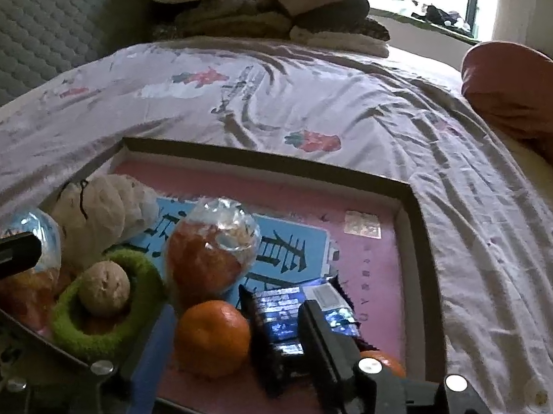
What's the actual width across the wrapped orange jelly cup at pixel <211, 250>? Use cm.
6.3 centimeters
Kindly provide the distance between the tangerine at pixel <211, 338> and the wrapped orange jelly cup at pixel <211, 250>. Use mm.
46 millimeters
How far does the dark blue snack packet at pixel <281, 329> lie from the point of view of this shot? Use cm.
14.1 centimeters
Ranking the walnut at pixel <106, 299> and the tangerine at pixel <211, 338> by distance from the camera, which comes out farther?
the walnut
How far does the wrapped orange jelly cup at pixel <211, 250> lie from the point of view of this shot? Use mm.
159 millimeters
